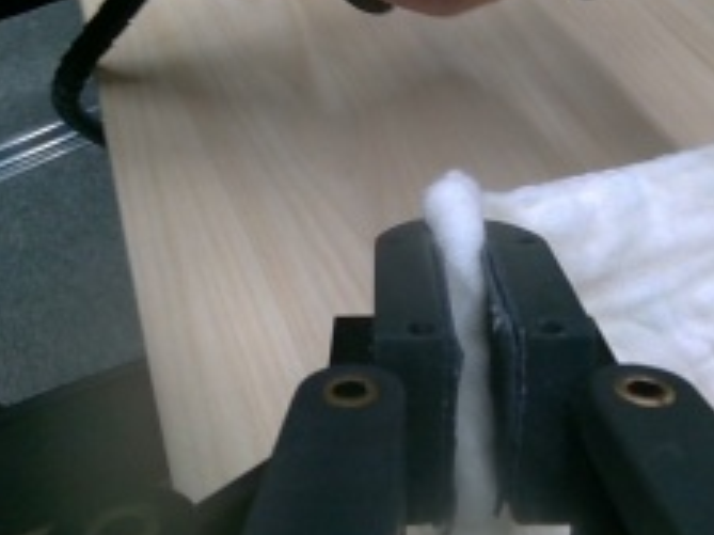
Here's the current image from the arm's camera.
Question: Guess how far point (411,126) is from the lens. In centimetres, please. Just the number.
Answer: 22.6

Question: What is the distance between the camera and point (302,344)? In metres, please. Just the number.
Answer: 0.191

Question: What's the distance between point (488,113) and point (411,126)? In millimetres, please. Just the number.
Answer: 25

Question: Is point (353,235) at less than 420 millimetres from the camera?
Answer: Yes

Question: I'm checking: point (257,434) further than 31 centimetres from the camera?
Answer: No

